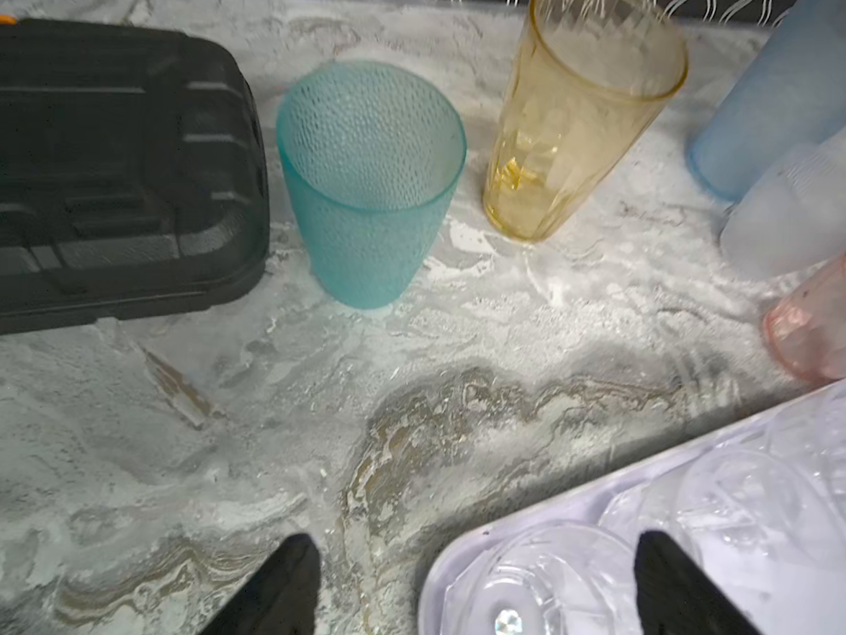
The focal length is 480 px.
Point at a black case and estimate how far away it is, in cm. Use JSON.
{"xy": [33, 167], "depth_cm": 21.1}
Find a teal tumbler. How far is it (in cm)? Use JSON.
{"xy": [369, 127], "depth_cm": 24.0}
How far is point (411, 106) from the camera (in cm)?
23.1
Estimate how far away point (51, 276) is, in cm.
20.5
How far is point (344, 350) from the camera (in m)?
0.278
